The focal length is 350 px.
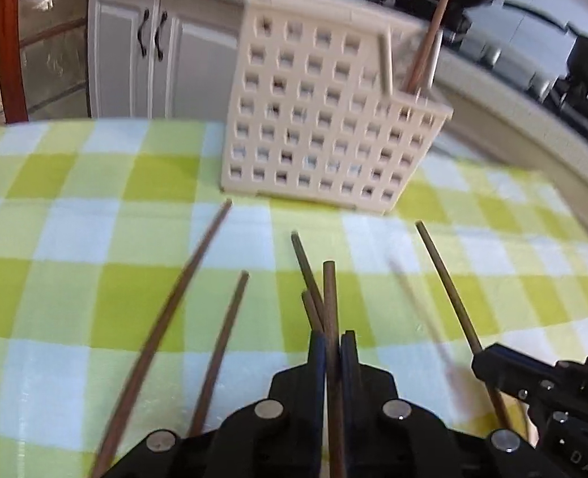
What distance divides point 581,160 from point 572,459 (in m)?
0.49

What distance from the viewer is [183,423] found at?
150mm

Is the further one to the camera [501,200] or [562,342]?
[501,200]

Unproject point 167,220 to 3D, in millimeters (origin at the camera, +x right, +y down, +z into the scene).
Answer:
(-89, -14, 234)

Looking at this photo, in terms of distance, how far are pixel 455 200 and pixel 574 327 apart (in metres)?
0.18

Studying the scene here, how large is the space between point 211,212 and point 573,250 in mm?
424

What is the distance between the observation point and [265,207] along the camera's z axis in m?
0.26

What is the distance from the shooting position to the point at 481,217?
1.070 ft

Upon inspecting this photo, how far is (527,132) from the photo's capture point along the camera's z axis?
41.5cm

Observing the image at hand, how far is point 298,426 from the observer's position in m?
0.07

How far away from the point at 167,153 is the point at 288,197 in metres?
0.11

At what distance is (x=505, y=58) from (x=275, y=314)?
91.6 cm

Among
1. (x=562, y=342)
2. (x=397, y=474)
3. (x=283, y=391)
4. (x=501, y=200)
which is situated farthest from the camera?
(x=501, y=200)

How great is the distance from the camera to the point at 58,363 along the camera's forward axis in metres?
0.15

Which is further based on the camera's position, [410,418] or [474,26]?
[474,26]

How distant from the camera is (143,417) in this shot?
147mm

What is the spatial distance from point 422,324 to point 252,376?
0.12 meters

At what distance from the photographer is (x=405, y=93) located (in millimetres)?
246

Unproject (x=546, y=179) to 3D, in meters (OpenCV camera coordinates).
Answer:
(0.399, -0.101, 0.446)

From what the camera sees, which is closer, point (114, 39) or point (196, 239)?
point (196, 239)

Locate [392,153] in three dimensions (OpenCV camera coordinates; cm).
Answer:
(6.9, -6.2, 23.7)

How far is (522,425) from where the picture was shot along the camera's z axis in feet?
0.58

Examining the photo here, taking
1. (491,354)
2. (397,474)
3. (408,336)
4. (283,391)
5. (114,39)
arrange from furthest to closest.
(114,39)
(408,336)
(491,354)
(283,391)
(397,474)
